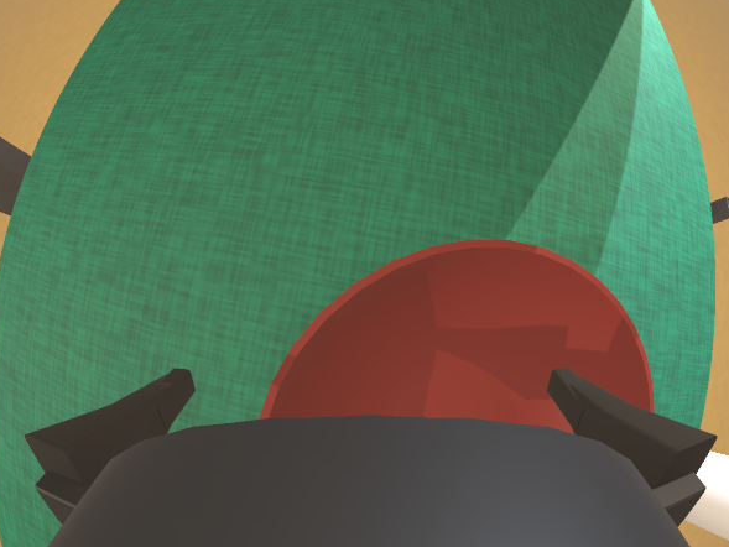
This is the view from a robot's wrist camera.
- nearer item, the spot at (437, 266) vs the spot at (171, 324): The spot at (437, 266)
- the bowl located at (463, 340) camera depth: 16.8 cm
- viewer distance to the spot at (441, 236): 18.1 cm
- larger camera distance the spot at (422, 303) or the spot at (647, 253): The spot at (647, 253)
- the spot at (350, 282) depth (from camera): 17.5 cm
